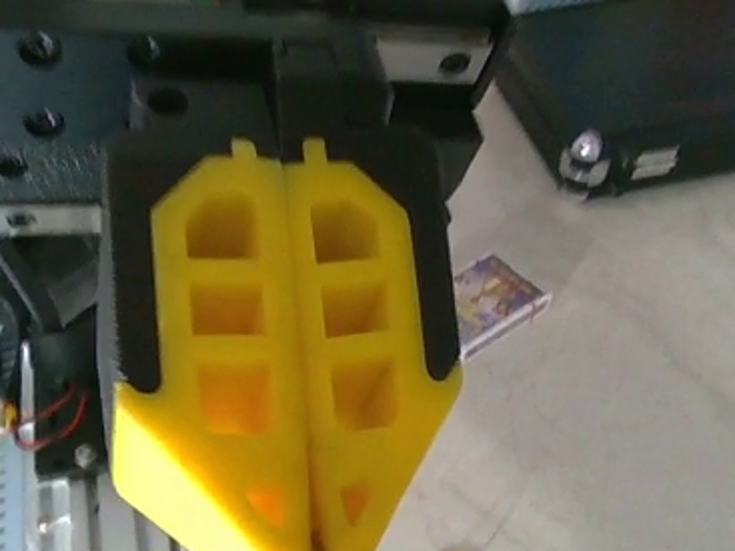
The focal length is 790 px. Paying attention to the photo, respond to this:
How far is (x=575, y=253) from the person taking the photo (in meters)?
0.640

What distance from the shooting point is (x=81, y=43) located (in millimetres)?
114

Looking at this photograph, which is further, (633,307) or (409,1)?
(633,307)

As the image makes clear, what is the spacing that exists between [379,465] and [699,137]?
611 mm

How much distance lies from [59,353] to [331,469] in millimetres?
442

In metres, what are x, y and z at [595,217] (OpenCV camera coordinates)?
(0.183, -0.046, 0.668)

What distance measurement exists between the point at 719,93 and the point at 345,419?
646 mm

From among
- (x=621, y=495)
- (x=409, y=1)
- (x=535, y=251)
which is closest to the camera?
(x=409, y=1)

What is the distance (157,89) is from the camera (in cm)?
11.8

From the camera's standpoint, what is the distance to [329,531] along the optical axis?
0.105m

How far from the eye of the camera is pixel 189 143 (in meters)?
0.112

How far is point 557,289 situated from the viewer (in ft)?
2.011

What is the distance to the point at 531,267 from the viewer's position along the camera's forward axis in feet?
2.066

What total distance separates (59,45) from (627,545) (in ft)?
1.484

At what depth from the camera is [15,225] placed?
0.481 feet

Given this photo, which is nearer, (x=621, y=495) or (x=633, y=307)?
(x=621, y=495)

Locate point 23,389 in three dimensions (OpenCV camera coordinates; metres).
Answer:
(-0.249, 0.083, 0.542)

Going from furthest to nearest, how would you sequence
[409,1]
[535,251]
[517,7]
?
[517,7] → [535,251] → [409,1]

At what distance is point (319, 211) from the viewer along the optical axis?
0.382 ft

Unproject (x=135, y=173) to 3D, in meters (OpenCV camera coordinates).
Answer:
(-0.032, -0.014, 0.107)

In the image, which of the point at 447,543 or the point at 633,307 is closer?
the point at 447,543

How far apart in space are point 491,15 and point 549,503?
40.0cm

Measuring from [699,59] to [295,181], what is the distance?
67.5cm
